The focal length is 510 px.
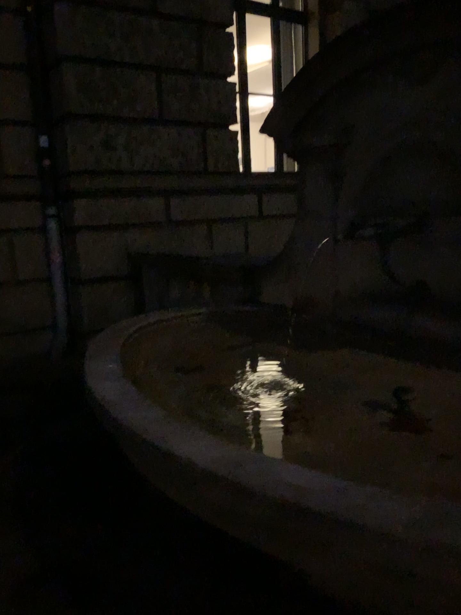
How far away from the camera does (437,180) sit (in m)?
2.35

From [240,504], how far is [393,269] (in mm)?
1658

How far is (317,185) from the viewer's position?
2.82 metres

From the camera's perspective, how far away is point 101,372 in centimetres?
205

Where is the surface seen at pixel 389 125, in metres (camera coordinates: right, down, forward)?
(0.76, -0.83, 2.44)

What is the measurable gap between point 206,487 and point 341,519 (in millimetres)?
424

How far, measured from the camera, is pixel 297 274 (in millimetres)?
3082

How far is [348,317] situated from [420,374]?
0.48m

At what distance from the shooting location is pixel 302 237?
2988 millimetres

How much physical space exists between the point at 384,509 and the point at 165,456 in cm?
68

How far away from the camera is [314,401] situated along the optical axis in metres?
3.05

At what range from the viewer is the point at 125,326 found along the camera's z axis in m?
2.92

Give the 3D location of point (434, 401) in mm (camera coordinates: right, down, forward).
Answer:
(1016, 497, 2541)

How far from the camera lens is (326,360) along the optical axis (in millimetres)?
2945

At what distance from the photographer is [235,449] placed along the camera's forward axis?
55.2 inches

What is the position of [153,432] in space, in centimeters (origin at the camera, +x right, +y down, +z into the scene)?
(-23, 39, 153)

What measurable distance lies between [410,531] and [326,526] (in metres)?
0.19
